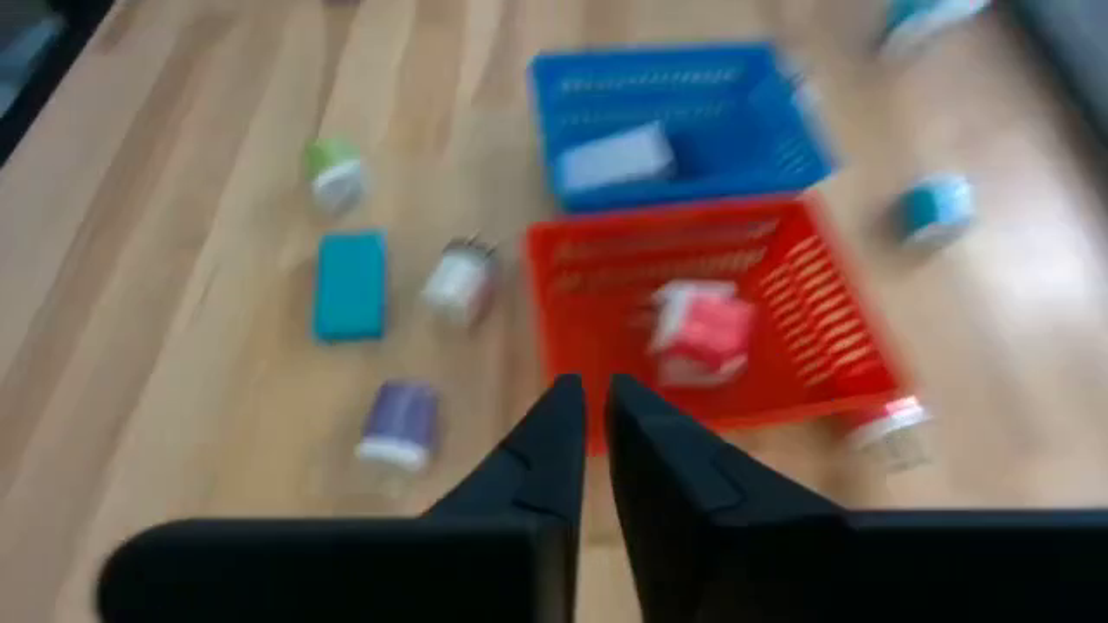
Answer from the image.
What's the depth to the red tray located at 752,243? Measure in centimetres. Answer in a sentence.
Seen from the camera, the red tray located at 752,243 lies at a depth of 30.9 cm.
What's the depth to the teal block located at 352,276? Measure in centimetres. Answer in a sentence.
Seen from the camera, the teal block located at 352,276 lies at a depth of 30.5 cm.
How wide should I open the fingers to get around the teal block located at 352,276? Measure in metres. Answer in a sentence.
For the teal block located at 352,276, the width is 0.036 m.
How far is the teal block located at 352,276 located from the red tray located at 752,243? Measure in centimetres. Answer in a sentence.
A straight line from the teal block located at 352,276 to the red tray located at 752,243 would be 21.9 cm long.
